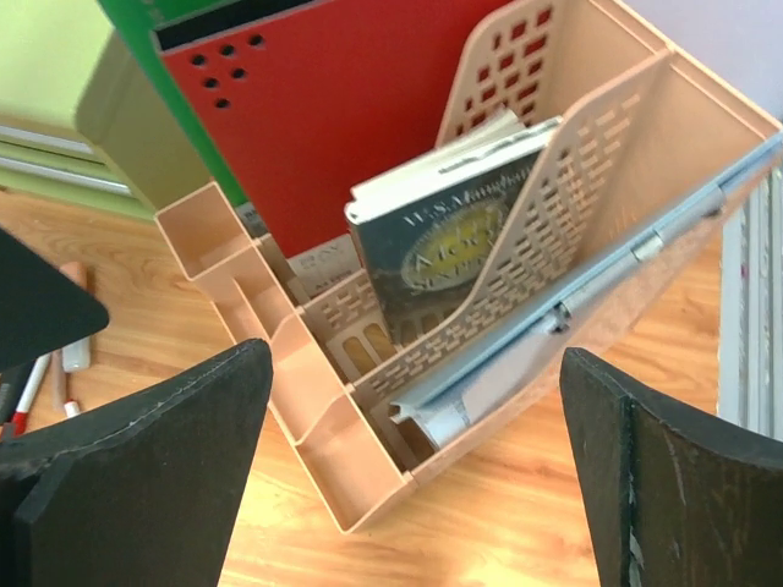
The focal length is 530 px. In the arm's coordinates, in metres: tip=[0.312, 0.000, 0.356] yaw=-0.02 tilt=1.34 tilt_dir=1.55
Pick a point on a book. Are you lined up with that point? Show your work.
Book: at (441, 239)
Going straight down, the gripper lands at: (434, 485)
Gap right in the picture ≈ 0.007 m
Gap up in the picture ≈ 0.142 m
Picture right, in the arm's axes = (cos(yaw), sin(yaw)) = (cos(-0.02), sin(-0.02)) = (1.000, -0.020)
Picture up, in the arm's axes = (-sin(yaw), cos(yaw)) = (0.020, 1.000)
Move = gap right × picture right + gap up × picture up = 0.007 × (1.000, -0.020) + 0.142 × (0.020, 1.000) = (0.010, 0.142) m
New position = tip + move = (0.312, 0.000) + (0.010, 0.142) = (0.322, 0.142) m
Distance to move = √(0.010² + 0.142²) = 0.142 m
Lined up (within 0.02 m)? 0.142 ≥ 0.02, so no
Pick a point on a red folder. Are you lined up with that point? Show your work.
Red folder: at (324, 110)
Going straight down, the gripper lands at: (434, 485)
Gap right in the picture ≈ -0.063 m
Gap up in the picture ≈ 0.191 m
Picture right, in the arm's axes = (cos(yaw), sin(yaw)) = (cos(-0.02), sin(-0.02)) = (1.000, -0.020)
Picture up, in the arm's axes = (-sin(yaw), cos(yaw)) = (0.020, 1.000)
Move = gap right × picture right + gap up × picture up = -0.063 × (1.000, -0.020) + 0.191 × (0.020, 1.000) = (-0.059, 0.192) m
New position = tip + move = (0.312, 0.000) + (-0.059, 0.192) = (0.253, 0.192) m
Distance to move = √((-0.059)² + 0.192²) = 0.201 m
Lined up (within 0.02 m)? 0.201 ≥ 0.02, so no
